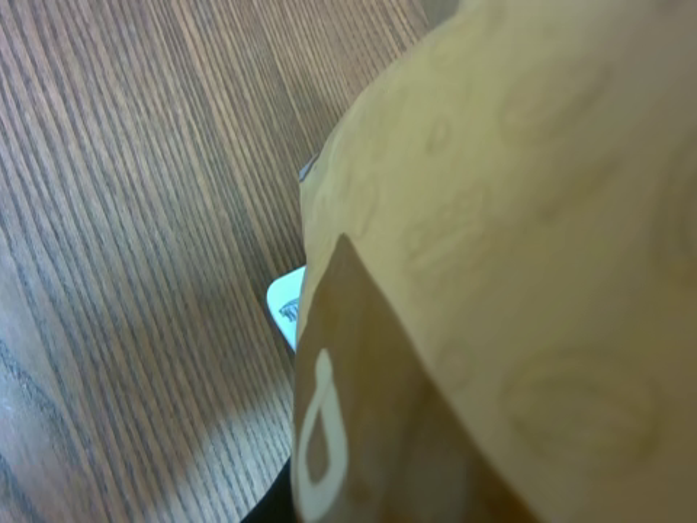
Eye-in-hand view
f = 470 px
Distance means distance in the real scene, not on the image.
- distance between point [128, 374] and point [327, 34]: 19.6 cm
- distance between point [119, 438] and point [266, 459]: 5.8 cm
- distance between point [90, 356] and point [160, 361]: 2.4 cm
- how much farther point [295, 249] is than point [160, 361]: 3.4 cm
- point [266, 459] observed depth: 20.3 cm
- point [128, 374] depth from viewpoint: 18.5 cm
